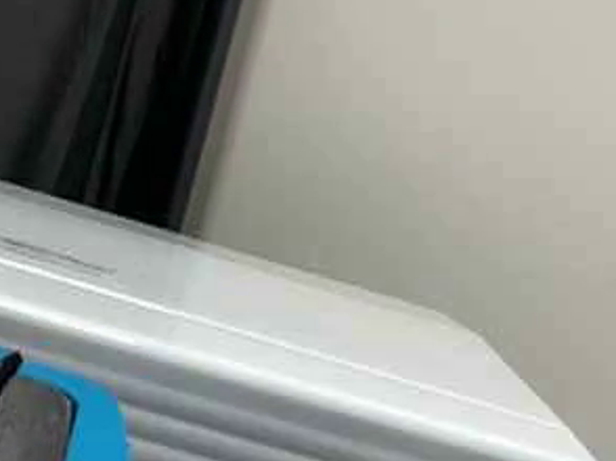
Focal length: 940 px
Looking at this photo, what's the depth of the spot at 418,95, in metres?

About 0.889 metres.

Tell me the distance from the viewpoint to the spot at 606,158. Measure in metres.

About 0.812 metres.

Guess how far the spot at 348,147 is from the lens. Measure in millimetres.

About 913 millimetres.

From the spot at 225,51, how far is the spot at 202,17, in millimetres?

About 39 millimetres.

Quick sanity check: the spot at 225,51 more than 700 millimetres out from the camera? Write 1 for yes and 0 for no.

1

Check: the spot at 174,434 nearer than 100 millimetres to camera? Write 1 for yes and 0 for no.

0

